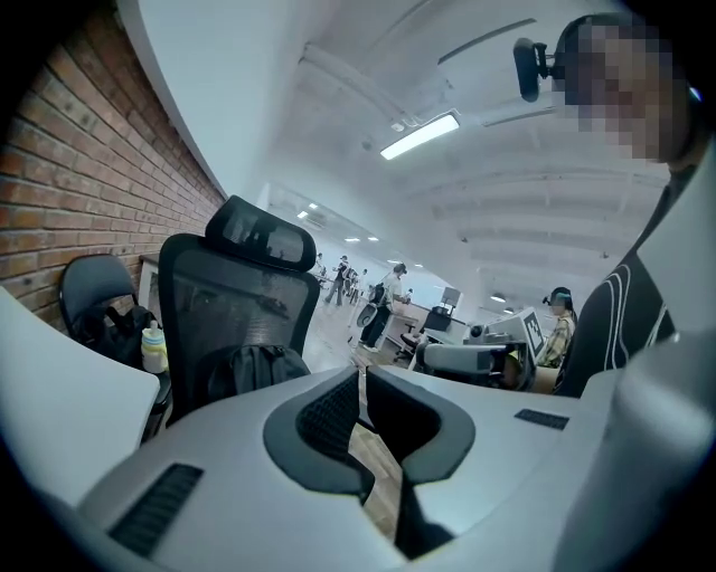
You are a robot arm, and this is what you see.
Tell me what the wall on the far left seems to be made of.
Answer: It seems to be made of reddish-brown bricks.
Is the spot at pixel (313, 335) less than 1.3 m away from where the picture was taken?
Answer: no
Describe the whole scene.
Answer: The view is tilted and distorted by a fisheye lens, with a pale gripper body and dark jaws in the foreground. A black mesh office chair and another dark chair stand on the left near a brick wall, and a person with a blurred face and head-mounted gear is close by at the upper right. Beyond them, several people stand or sit around desks and equipment in a large white room with ceiling lights.
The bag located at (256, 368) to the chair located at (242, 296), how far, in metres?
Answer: 0.23 m
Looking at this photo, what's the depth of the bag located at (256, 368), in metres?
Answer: 0.32 m
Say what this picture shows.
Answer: A wide-angle view past a gripper's dark jaws shows a bright indoor workspace with chairs, a brick wall and several people.
